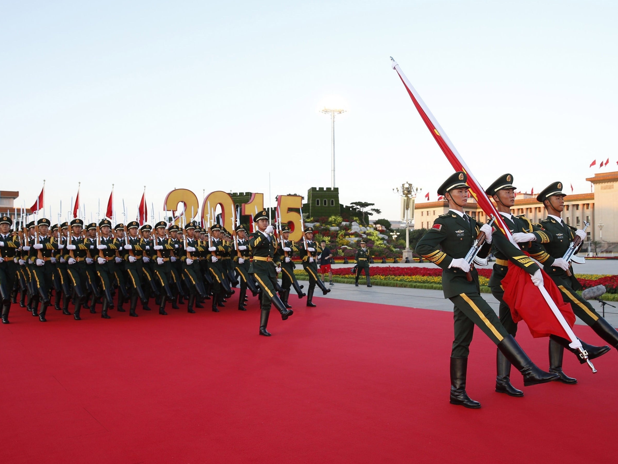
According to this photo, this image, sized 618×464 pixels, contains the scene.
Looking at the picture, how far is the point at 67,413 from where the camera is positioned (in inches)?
163

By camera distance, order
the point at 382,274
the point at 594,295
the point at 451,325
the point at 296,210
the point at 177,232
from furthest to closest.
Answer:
1. the point at 296,210
2. the point at 382,274
3. the point at 177,232
4. the point at 451,325
5. the point at 594,295

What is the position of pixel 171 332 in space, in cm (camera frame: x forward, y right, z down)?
(798, -203, 148)

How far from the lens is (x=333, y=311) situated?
1045 cm

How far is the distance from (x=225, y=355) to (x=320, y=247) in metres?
11.4

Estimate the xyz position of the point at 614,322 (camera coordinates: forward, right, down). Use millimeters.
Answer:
(8066, 4715, 1400)

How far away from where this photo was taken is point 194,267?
35.2 ft

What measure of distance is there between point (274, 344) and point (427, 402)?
2.96 metres

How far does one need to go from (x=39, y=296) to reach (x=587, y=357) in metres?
8.86

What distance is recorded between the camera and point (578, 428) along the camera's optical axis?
3.55 meters

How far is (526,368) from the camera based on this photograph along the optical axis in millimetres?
3810

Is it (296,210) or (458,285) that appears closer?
(458,285)

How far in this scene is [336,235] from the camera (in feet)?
146

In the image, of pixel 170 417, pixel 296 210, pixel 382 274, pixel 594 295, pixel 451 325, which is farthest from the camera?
pixel 296 210

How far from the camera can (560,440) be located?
3.33 m

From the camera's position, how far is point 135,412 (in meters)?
4.14

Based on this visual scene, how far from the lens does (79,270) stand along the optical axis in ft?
32.5

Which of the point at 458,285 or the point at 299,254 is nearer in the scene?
the point at 458,285

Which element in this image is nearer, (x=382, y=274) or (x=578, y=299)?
(x=578, y=299)

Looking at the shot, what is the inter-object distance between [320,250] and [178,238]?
19.4 feet

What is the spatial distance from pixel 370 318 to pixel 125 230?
500cm

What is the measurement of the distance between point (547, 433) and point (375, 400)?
133 cm

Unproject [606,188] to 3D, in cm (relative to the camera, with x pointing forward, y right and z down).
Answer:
(6942, 3944, -573)
